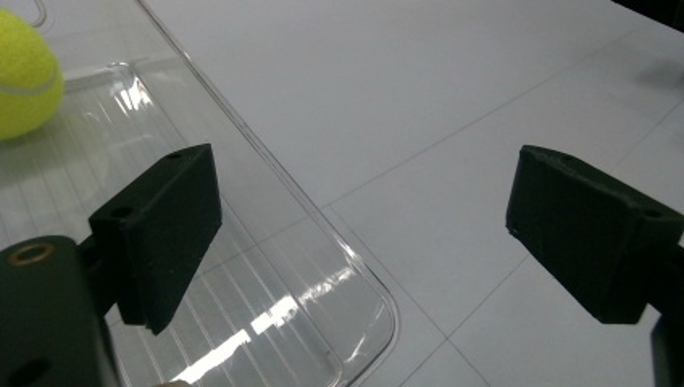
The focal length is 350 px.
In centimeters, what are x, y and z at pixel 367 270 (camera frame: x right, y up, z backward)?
(1.2, -3.8, -17.5)

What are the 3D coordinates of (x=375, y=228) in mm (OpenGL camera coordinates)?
(18, -19, -192)

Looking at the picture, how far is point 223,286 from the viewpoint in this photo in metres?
0.16

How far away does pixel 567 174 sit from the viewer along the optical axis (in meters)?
0.08

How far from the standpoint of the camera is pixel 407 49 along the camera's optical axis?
321mm

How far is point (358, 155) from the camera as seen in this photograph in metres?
0.23

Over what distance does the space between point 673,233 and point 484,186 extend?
0.17 meters

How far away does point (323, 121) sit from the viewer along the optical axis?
0.784 feet

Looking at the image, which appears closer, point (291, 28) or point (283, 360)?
point (283, 360)

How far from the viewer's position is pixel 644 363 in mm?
170

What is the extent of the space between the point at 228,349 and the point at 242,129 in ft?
0.43

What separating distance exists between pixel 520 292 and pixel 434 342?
59 mm

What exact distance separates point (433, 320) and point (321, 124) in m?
0.14

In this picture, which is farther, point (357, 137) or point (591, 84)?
point (591, 84)

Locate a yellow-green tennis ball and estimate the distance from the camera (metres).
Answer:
[25,76], 0.165 metres

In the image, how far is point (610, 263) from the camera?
68 millimetres

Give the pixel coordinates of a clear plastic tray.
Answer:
(355, 274)

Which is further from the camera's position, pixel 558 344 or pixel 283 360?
pixel 558 344

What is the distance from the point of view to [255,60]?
0.27 meters
